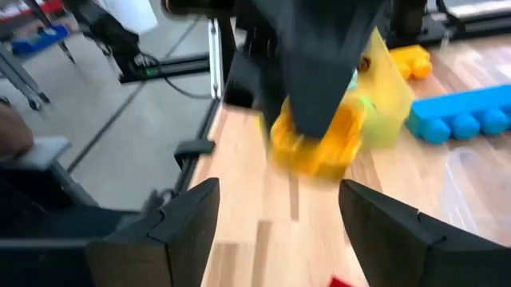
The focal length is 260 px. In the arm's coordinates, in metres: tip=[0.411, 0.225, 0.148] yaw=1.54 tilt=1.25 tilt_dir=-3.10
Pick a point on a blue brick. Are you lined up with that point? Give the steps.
Blue brick: pixel (458, 115)
Spot straight below the gripper: below the image
Gap right in the image: about 0.206 m
Gap up in the image: about 0.185 m
Image right, in the arm's axes = (cos(yaw), sin(yaw)) = (cos(1.54), sin(1.54)) = (0.031, 1.000)
Image up, in the arm's axes = (-sin(yaw), cos(yaw)) = (-1.000, 0.031)
Move = gap right * image right + gap up * image up = 0.206 * (0.031, 1.000) + 0.185 * (-1.000, 0.031) = (-0.179, 0.212) m
Target = tip + move = (0.411, 0.225) + (-0.179, 0.212) = (0.232, 0.437) m
Length of the move = sqrt((-0.179)^2 + 0.212^2) = 0.277 m
Lined up (within 0.02 m)? 0.277 >= 0.02, so no
